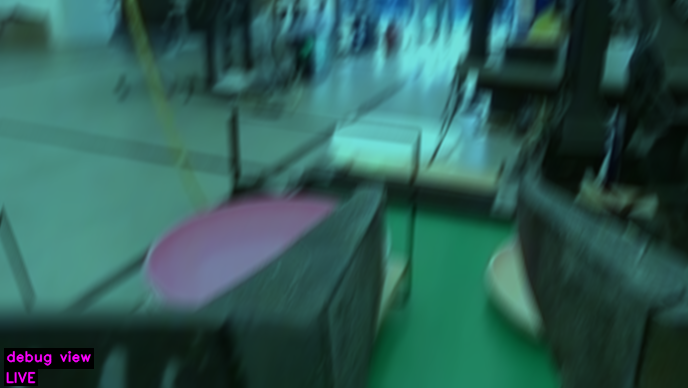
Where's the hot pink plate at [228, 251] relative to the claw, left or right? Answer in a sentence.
Relative to the end effector, the hot pink plate at [228, 251] falls on the left.
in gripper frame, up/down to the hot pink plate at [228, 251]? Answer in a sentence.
The gripper's vertical error to the hot pink plate at [228, 251], expressed in its own frame, is 20.5 centimetres down.
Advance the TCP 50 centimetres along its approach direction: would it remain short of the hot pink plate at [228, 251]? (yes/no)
No.
